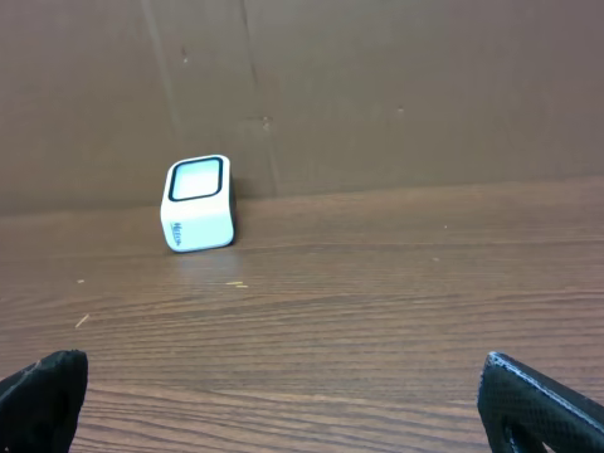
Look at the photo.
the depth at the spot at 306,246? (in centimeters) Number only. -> 50.6
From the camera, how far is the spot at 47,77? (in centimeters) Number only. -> 63.3
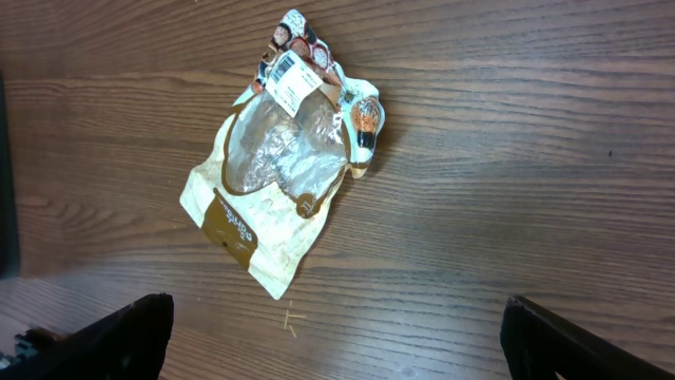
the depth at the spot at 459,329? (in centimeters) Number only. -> 27.3
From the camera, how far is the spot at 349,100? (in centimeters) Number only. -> 26.1
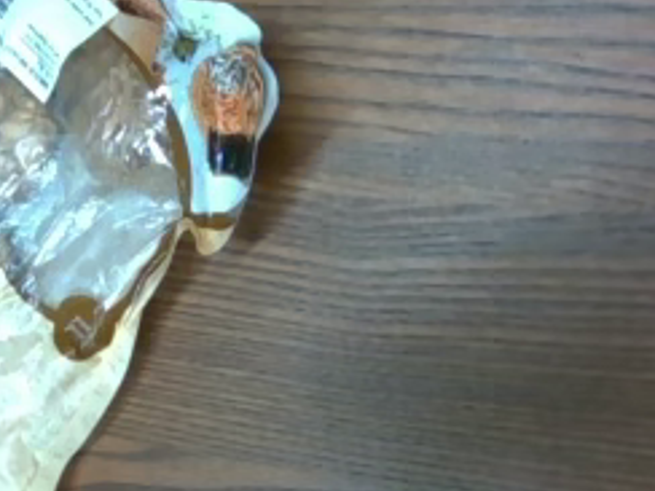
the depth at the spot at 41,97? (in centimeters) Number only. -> 27.1
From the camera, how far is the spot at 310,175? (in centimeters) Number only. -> 28.7
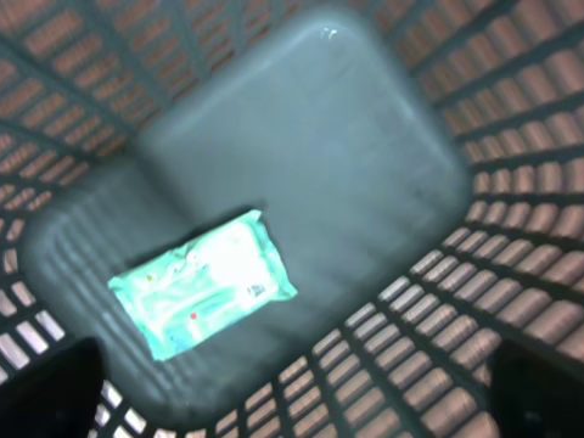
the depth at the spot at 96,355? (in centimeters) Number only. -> 9.0
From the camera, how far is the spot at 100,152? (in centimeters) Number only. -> 30.3
